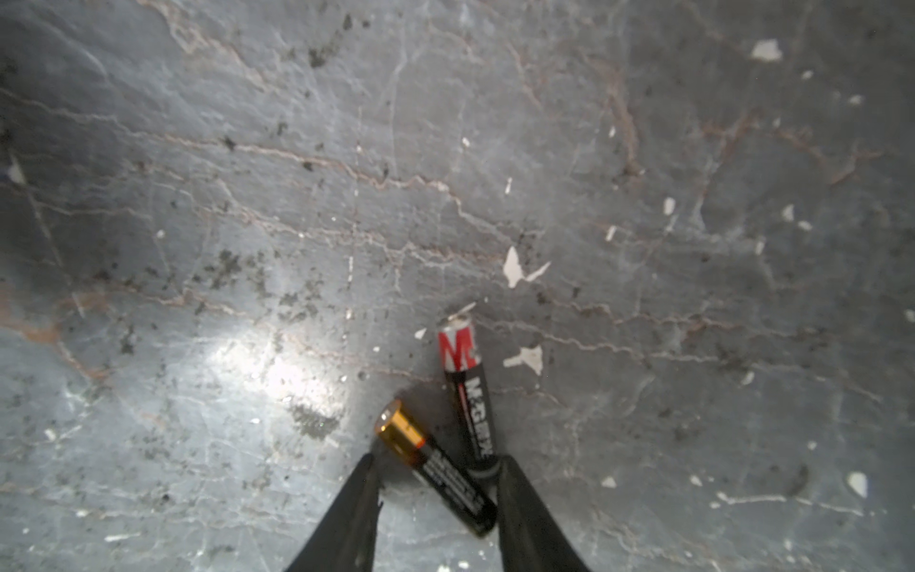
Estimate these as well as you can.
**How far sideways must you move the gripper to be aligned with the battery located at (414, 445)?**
0.2 inches to the left.

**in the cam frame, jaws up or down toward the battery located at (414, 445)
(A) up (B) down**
A

